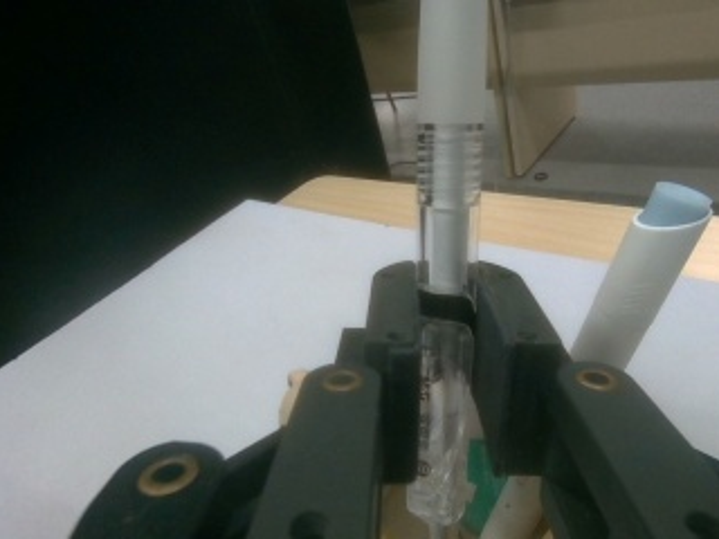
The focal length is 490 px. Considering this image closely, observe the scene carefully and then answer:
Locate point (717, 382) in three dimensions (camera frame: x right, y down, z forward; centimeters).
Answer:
(16.3, 5.2, 20.8)

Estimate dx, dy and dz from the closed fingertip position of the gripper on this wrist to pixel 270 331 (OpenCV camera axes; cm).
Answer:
(-7.7, 3.5, 22.6)

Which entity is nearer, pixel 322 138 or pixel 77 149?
pixel 77 149

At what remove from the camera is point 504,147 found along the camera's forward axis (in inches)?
64.08

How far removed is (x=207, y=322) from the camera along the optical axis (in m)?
0.37

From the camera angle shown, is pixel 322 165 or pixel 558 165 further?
pixel 558 165

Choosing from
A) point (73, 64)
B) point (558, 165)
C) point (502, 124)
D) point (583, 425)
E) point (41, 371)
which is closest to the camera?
point (583, 425)

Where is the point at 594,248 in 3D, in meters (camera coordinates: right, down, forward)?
(0.167, -0.015, 0.334)

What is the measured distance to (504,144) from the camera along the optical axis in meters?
1.62

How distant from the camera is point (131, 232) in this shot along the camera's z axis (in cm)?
100.1

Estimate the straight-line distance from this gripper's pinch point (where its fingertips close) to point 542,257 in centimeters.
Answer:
23.1

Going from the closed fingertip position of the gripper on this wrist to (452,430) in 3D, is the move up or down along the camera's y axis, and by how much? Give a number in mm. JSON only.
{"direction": "down", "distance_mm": 24}

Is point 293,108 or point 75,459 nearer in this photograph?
point 75,459

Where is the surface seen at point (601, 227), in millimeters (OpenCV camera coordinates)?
(181, -31, 351)

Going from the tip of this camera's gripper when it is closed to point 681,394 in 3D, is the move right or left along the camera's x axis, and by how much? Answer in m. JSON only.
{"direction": "right", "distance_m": 0.128}

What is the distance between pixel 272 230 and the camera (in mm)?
457

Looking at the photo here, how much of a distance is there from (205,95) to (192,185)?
0.20 meters

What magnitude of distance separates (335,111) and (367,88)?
0.12m

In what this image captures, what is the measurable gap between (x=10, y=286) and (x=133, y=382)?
2.314 ft

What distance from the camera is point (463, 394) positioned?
0.09 meters

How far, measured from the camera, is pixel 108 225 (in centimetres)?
97.4

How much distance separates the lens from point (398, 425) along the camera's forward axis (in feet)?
0.24

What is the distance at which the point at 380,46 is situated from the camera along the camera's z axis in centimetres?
172.5

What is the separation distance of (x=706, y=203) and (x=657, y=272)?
0.052 ft

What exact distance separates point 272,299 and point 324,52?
3.261ft

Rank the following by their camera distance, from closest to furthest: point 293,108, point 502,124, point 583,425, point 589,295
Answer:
point 583,425
point 589,295
point 293,108
point 502,124

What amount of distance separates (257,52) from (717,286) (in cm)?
110.6
